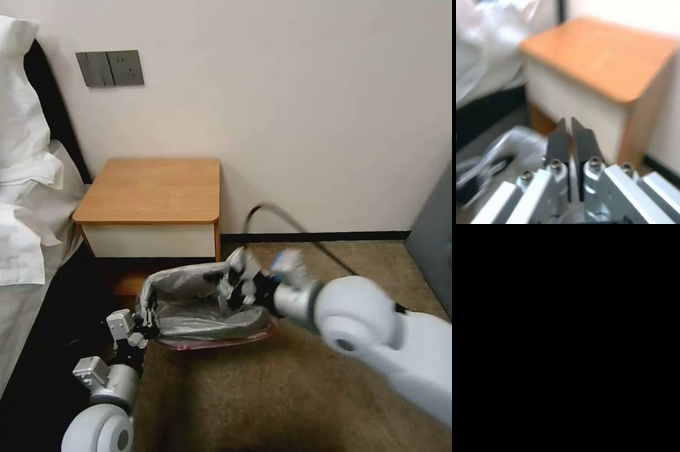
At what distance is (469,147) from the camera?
1.714 feet

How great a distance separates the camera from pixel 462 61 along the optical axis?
0.37m

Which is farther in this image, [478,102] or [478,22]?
[478,102]

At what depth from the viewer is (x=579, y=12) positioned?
0.68 metres

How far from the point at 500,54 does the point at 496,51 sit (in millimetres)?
16

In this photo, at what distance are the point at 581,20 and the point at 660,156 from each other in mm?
551

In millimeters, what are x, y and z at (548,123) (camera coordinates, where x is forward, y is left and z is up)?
(725, 95, -41)

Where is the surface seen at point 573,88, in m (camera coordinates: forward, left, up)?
(0.384, -0.012, 0.046)

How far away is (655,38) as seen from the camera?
0.50m

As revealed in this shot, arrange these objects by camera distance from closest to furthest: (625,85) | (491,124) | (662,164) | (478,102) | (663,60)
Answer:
(625,85)
(663,60)
(478,102)
(491,124)
(662,164)

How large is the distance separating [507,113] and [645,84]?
0.50 metres

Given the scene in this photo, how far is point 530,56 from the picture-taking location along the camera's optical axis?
460 mm

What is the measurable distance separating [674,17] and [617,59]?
0.23m

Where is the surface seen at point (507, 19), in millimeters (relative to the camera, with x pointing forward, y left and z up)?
(507, 211, 241)

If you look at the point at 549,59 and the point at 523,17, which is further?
the point at 523,17

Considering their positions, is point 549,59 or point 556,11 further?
point 556,11

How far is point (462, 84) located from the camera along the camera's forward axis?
1.303 feet

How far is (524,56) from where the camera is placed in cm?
49.1

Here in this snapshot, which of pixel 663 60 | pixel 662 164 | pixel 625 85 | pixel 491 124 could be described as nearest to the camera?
pixel 625 85

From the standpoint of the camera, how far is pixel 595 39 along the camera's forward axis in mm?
516

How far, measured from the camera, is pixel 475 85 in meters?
0.42

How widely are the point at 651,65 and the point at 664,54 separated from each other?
0.07m

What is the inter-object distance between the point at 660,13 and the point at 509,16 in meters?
0.50
